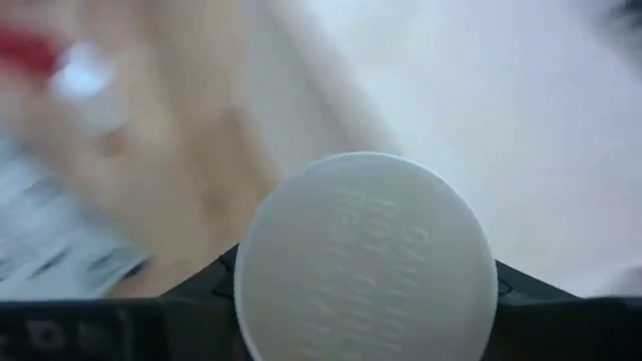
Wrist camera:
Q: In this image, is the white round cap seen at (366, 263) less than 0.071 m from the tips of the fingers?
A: yep
